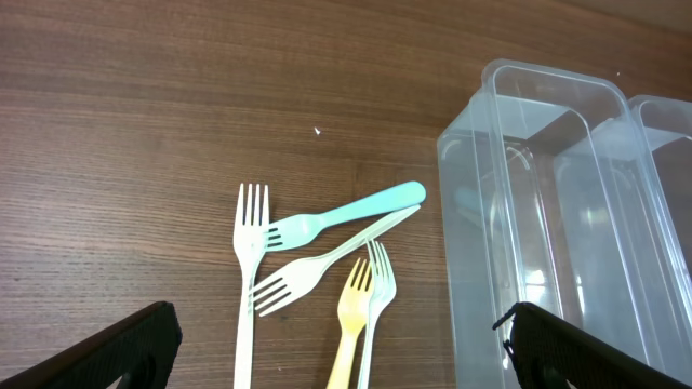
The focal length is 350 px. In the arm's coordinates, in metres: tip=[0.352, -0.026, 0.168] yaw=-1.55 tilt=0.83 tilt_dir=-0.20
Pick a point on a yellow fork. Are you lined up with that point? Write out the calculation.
Yellow fork: at (354, 302)
Spot straight below the gripper: (286, 320)
Offset right in the picture ~ 0.051 m
Offset up in the picture ~ 0.015 m
Picture right, in the arm's axes = (cos(yaw), sin(yaw)) = (cos(-1.55), sin(-1.55)) = (0.021, -1.000)
Picture up, in the arm's axes = (-sin(yaw), cos(yaw)) = (1.000, 0.021)
Move = offset right * picture right + offset up * picture up = 0.051 * (0.021, -1.000) + 0.015 * (1.000, 0.021) = (0.016, -0.051) m
Target = tip + move = (0.352, -0.026) + (0.016, -0.051) = (0.368, -0.077) m
Distance to move = sqrt(0.016**2 + (-0.051)**2) = 0.053 m
Lined up (within 0.02 m)? 0.053 >= 0.02, so no
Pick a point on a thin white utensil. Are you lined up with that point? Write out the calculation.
Thin white utensil: at (292, 281)
Spot straight below the gripper: (286, 320)
Offset right in the picture ~ 0.004 m
Offset up in the picture ~ 0.029 m
Picture right, in the arm's axes = (cos(yaw), sin(yaw)) = (cos(-1.55), sin(-1.55)) = (0.021, -1.000)
Picture up, in the arm's axes = (-sin(yaw), cos(yaw)) = (1.000, 0.021)
Move = offset right * picture right + offset up * picture up = 0.004 * (0.021, -1.000) + 0.029 * (1.000, 0.021) = (0.029, -0.003) m
Target = tip + move = (0.352, -0.026) + (0.029, -0.003) = (0.381, -0.029) m
Distance to move = sqrt(0.029**2 + (-0.003)**2) = 0.029 m
Lined up (within 0.02 m)? 0.029 >= 0.02, so no
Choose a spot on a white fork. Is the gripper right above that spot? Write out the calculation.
White fork: at (251, 226)
Spot straight below the gripper: (286, 320)
Offset right in the picture ~ -0.032 m
Offset up in the picture ~ 0.071 m
Picture right, in the arm's axes = (cos(yaw), sin(yaw)) = (cos(-1.55), sin(-1.55)) = (0.021, -1.000)
Picture up, in the arm's axes = (-sin(yaw), cos(yaw)) = (1.000, 0.021)
Move = offset right * picture right + offset up * picture up = -0.032 * (0.021, -1.000) + 0.071 * (1.000, 0.021) = (0.070, 0.033) m
Target = tip + move = (0.352, -0.026) + (0.070, 0.033) = (0.422, 0.007) m
Distance to move = sqrt(0.070**2 + 0.033**2) = 0.077 m
Lined up (within 0.02 m)? 0.077 >= 0.02, so no
